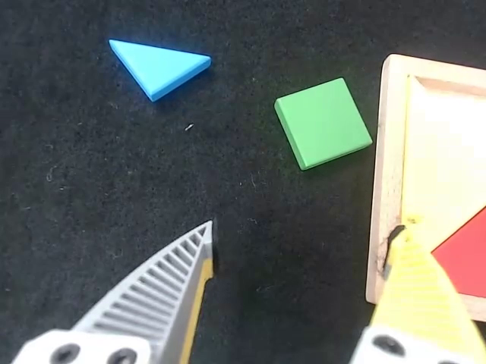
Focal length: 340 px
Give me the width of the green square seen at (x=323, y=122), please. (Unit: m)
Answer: Probably around 0.036 metres.
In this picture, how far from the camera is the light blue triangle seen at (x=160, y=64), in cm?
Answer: That's 16.2 centimetres.
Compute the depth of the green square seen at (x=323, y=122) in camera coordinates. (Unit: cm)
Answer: The green square seen at (x=323, y=122) sits about 16.1 centimetres away.
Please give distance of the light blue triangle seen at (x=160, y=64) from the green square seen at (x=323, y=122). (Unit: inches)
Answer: Straight line: 3.2 inches.
